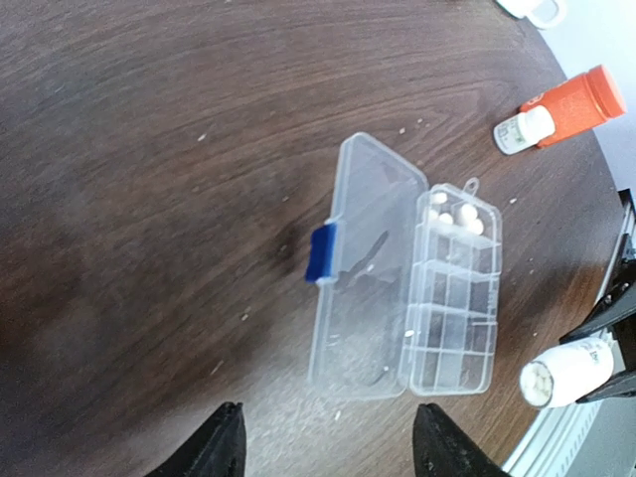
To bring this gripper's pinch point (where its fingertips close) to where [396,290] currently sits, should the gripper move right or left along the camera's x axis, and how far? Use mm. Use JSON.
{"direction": "right", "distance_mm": 37}

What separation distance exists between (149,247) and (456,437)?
0.462 feet

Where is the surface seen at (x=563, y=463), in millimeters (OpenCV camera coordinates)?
(262, 238, 253)

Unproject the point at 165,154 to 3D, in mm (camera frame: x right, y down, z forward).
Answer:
(-80, -46, 148)

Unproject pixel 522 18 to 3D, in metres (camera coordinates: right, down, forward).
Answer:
(0.308, -0.363, 0.381)

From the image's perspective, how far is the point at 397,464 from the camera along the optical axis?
173 mm

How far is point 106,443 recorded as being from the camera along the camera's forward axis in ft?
0.372

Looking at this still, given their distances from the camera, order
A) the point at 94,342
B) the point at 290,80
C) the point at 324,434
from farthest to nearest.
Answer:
1. the point at 290,80
2. the point at 324,434
3. the point at 94,342

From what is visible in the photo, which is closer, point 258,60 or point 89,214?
point 89,214

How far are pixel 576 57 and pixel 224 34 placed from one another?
59.9cm

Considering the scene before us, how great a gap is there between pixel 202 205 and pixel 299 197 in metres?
0.051

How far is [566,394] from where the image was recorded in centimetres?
12.5

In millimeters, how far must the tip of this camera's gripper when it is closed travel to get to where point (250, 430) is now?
73

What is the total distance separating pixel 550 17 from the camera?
0.345m

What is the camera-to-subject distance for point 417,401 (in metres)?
0.186

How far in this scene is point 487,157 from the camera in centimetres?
25.2

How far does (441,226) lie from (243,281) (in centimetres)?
12.1

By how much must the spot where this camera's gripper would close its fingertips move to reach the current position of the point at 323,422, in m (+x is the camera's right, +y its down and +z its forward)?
(-0.003, 0.039, 0.067)

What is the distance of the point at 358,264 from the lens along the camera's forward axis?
16.9 centimetres

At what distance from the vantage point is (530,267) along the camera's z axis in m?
0.255

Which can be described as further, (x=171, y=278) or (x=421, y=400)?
(x=421, y=400)

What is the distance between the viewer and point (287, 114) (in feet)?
0.588

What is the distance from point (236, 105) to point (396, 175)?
97 millimetres

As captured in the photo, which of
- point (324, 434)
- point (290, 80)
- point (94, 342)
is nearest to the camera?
point (94, 342)

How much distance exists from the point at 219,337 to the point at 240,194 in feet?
0.230

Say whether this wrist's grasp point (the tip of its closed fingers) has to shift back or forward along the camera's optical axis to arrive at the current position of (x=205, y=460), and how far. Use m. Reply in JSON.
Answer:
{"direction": "back", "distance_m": 0.029}

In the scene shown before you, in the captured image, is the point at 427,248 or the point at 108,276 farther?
the point at 427,248
